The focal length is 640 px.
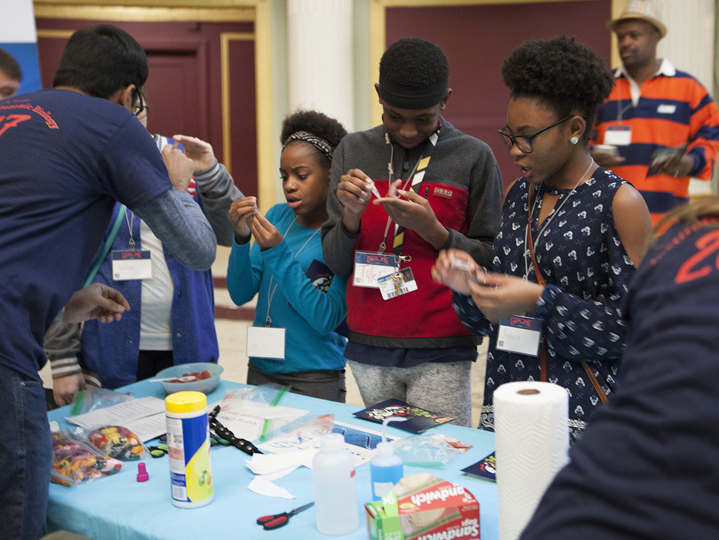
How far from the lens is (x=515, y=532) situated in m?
0.93

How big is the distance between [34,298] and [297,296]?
85cm

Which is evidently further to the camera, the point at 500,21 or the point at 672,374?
the point at 500,21

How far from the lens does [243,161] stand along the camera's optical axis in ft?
20.7

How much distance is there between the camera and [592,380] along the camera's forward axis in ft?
4.68

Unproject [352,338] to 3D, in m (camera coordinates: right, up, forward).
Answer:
(-0.02, -0.21, 1.95)

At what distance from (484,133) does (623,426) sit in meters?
5.44

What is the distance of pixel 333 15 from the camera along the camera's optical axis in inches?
209

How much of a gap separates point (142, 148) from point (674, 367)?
1138 millimetres

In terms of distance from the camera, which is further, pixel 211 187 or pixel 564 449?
pixel 211 187

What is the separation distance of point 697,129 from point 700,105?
11cm

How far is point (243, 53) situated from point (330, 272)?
4.59 meters

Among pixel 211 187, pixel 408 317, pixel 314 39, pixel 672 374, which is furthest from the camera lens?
pixel 314 39

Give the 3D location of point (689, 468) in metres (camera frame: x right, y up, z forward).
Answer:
(0.29, -0.18, 0.57)

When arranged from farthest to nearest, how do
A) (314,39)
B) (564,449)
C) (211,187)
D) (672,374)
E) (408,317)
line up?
(314,39) → (211,187) → (408,317) → (564,449) → (672,374)

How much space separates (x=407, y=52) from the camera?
1774mm

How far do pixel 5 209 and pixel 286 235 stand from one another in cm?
105

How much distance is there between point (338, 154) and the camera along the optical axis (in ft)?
6.59

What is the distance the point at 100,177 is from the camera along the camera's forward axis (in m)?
1.35

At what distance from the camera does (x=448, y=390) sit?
1.85 m

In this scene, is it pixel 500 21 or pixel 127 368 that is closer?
pixel 127 368

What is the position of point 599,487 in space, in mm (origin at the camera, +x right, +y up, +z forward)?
(229, -207, 614)

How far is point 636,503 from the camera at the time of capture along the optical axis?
1.92 ft
